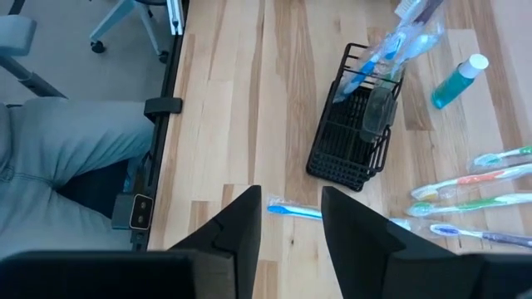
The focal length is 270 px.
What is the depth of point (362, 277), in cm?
7.0
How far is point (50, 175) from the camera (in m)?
0.66
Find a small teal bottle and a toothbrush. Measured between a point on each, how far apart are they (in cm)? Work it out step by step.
Small teal bottle: at (470, 69), depth ~ 33.0 cm
Toothbrush: at (426, 192), depth ~ 35.6 cm
Difference in the image plane ~ 16.0 cm
Depth difference = 35.6 - 33.0 = 2.6 cm
Total distance = sqrt(difference in the image plane**2 + depth difference**2) = sqrt(16.0**2 + 2.6**2) = 16.2 cm
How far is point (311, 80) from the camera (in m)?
0.43
